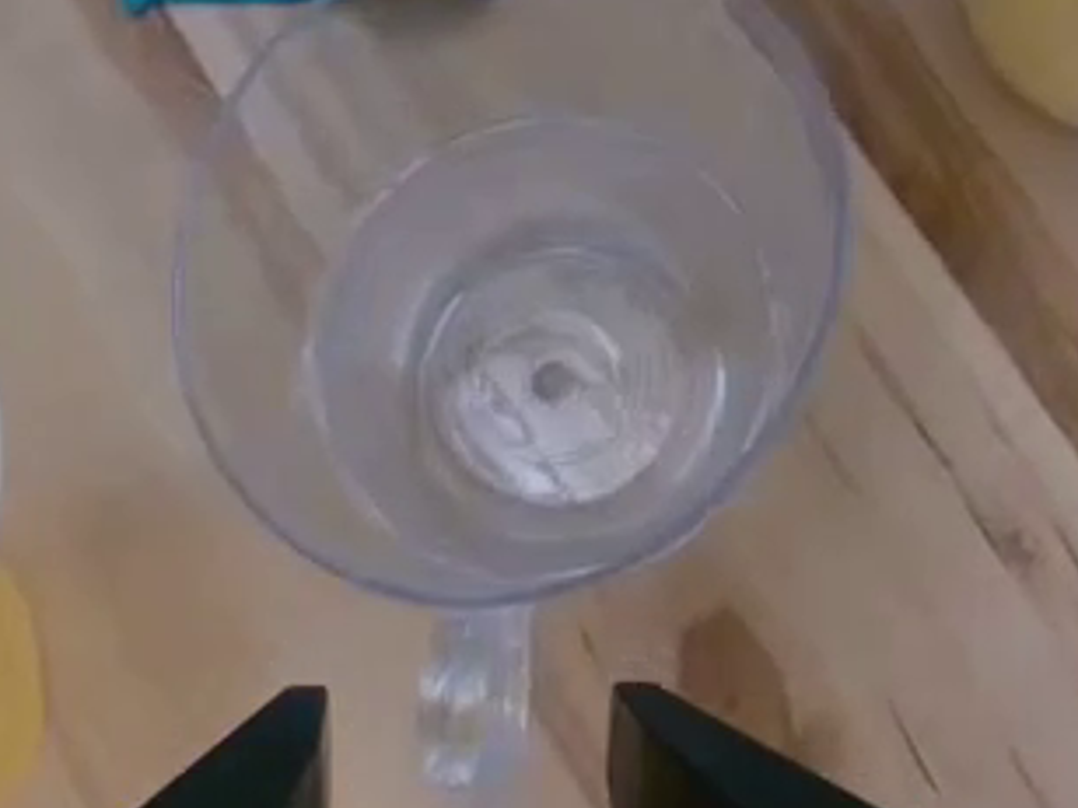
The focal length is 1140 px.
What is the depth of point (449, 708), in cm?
20.0
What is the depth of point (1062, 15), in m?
0.152
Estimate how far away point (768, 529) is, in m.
0.189
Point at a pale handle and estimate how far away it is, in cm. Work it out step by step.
Position in the image: (474, 694)
Opposite edges: (474, 613), (474, 788)
Apparent size = 788 - 613 = 175 px
Real size ≈ 3.0 cm
Depth = focal length · real size / apparent size = 1140 · 3.0 / 175 = 19.5 cm
